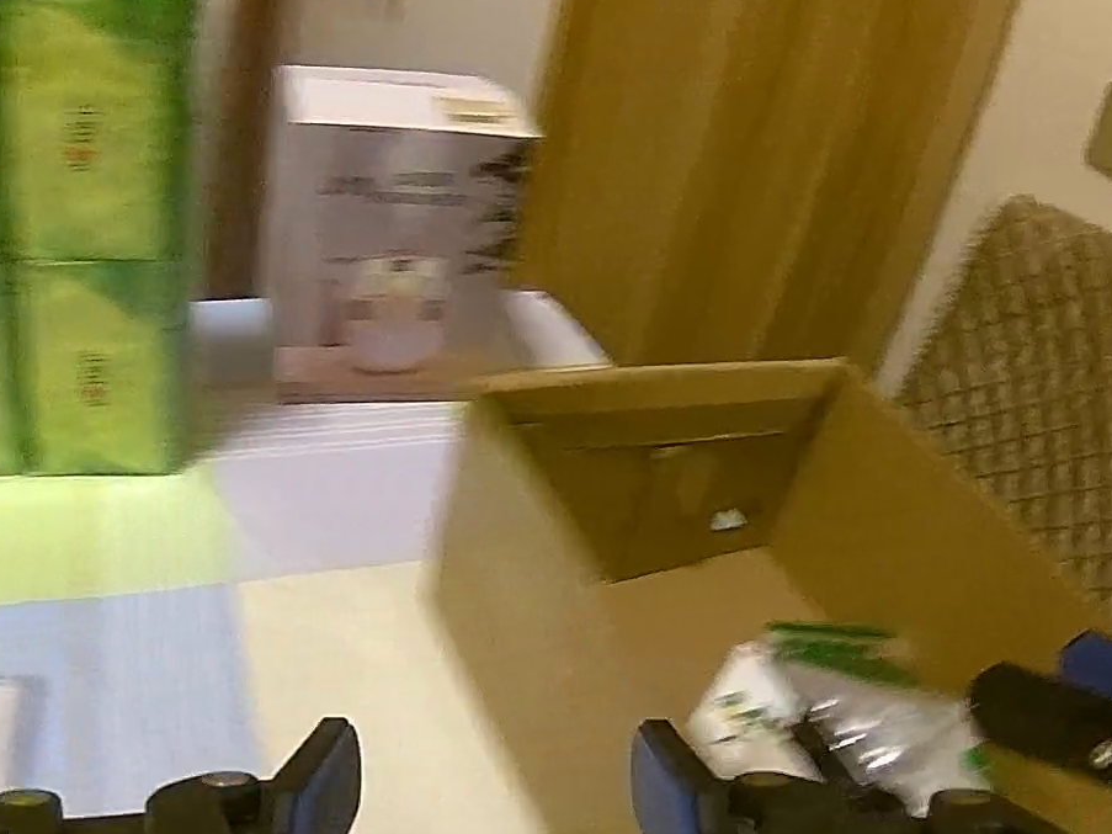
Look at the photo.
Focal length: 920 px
1. the cardboard box located at column 397, row 173 how wide
A rough figure will do.
143 millimeters
